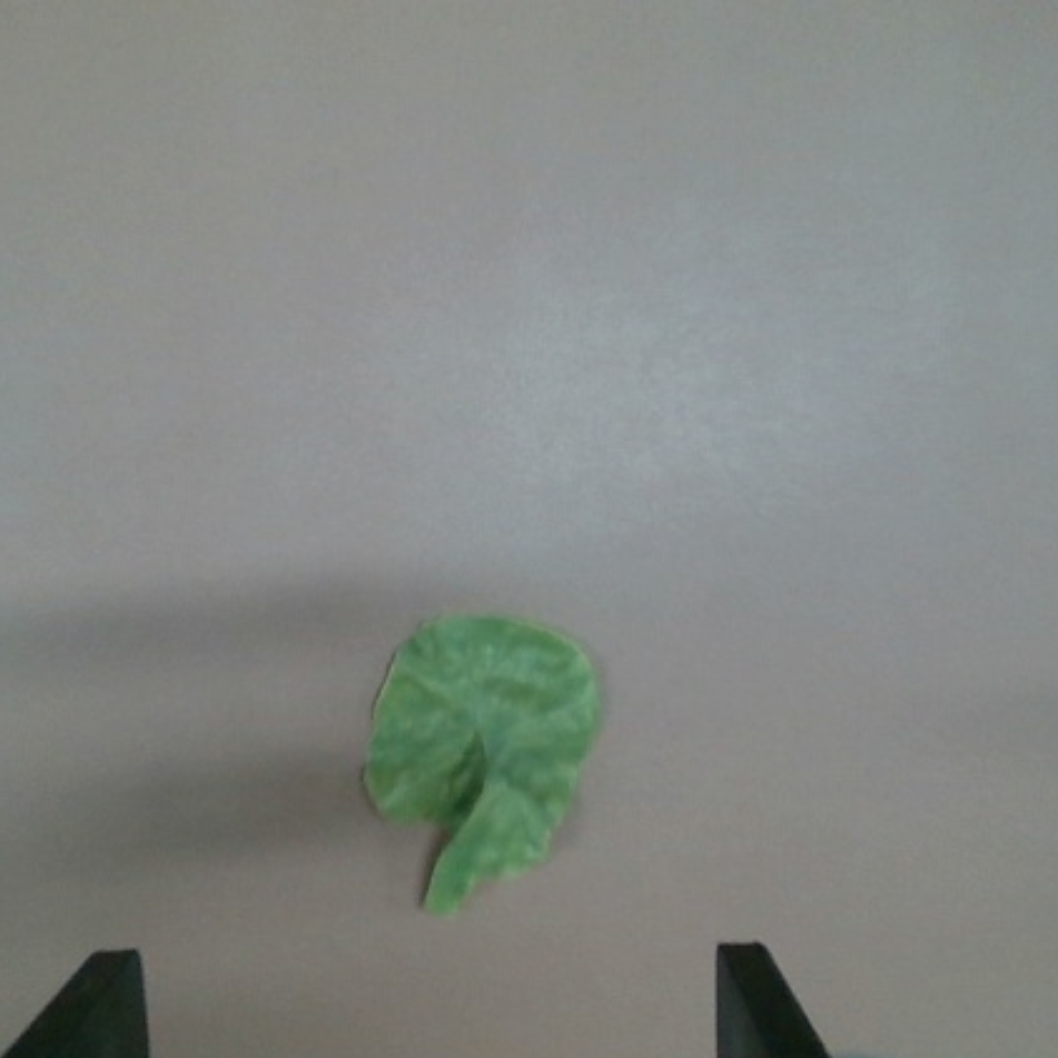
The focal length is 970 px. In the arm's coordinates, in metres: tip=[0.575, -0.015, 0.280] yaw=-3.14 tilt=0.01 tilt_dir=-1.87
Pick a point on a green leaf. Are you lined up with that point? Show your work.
Green leaf: pixel (487, 708)
Going straight down, the gripper lands at: (465, 675)
Error right in the image ≈ 0.010 m
Error up in the image ≈ -0.015 m
Image right, in the arm's axes = (cos(yaw), sin(yaw)) = (cos(-3.14), sin(-3.14)) = (-1.000, -0.002)
Image up, in the arm's axes = (-sin(yaw), cos(yaw)) = (0.002, -1.000)
Move = error right × image right + error up × image up = 0.010 × (-1.000, -0.002) + (-0.015) × (0.002, -1.000) = (-0.010, 0.015) m
Goal = tip + move = (0.575, -0.015) + (-0.010, 0.015) = (0.565, 0.000) m
Distance to move = √((-0.010)² + 0.015²) = 0.018 m
Lined up (within 0.02 m)? 0.018 < 0.02, so yes
